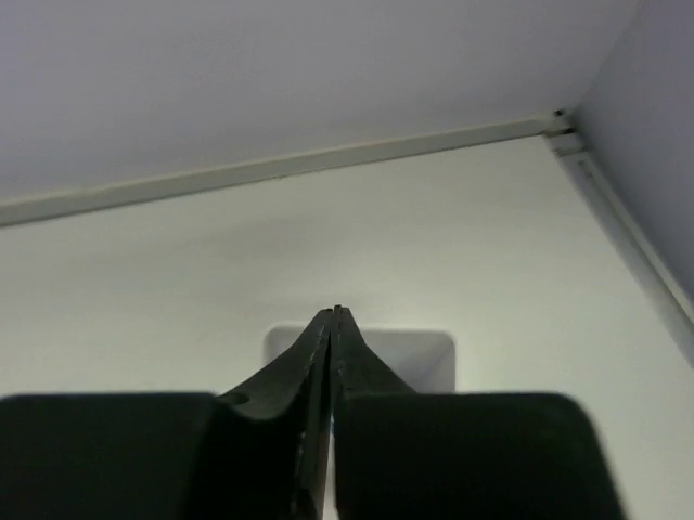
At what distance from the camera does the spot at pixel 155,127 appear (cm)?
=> approximately 38.7 centimeters
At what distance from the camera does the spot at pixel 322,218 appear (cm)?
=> approximately 40.3 centimeters
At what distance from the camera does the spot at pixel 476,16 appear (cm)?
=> approximately 37.4 centimeters
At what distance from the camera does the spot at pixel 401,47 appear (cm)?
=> approximately 38.2 centimeters
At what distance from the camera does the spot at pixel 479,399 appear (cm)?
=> approximately 3.3 centimeters
